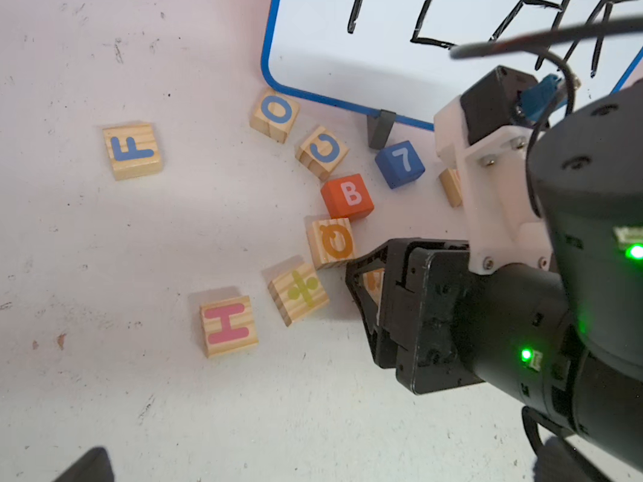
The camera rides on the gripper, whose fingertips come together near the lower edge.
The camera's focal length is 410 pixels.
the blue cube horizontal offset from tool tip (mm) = right 75
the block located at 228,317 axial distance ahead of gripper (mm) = 134
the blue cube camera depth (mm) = 324
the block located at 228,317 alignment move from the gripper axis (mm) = left 47, down 58
